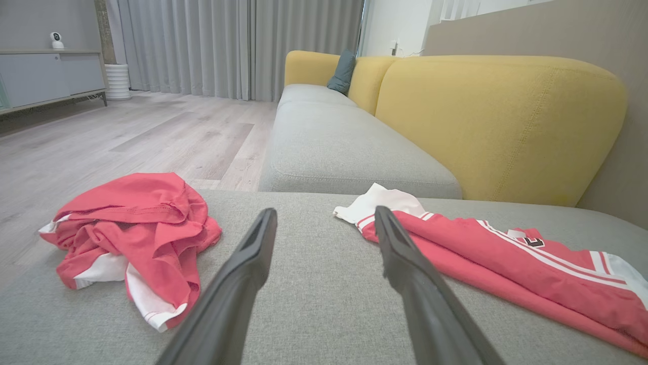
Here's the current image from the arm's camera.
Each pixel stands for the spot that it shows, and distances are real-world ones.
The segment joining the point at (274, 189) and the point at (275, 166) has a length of 6.7 cm.
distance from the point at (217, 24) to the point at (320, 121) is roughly 306.5 cm
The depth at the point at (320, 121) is 100.5 cm.
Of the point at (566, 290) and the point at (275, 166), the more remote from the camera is the point at (275, 166).
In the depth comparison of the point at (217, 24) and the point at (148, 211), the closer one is the point at (148, 211).
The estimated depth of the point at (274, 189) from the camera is 61.3 cm.
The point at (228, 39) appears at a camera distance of 313.5 cm.
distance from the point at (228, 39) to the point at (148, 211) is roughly 366.3 cm
